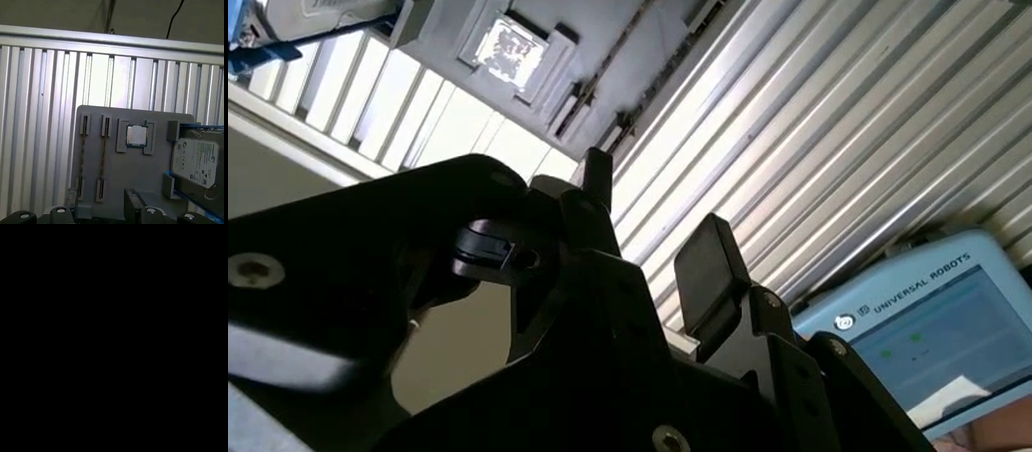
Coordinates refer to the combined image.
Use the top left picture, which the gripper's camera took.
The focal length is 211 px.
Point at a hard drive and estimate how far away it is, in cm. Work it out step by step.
Pixel: (203, 169)
Edge pixels: (206, 210), (215, 129)
Size in the image = sqrt((215 - 206)**2 + (210 - 129)**2) = 81 px
True size ~ 10.2 cm
Distance from the camera = focal length * true size / size in the image = 211 * 10.2 / 81 = 26.6 cm
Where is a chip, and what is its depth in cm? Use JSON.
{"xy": [136, 135], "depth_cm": 35.2}
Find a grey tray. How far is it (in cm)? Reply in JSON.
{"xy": [150, 174], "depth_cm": 36.5}
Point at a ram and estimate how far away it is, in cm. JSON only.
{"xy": [103, 154], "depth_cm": 36.2}
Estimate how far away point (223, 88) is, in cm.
37.0
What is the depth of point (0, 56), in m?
0.368
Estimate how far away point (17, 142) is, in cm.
37.0
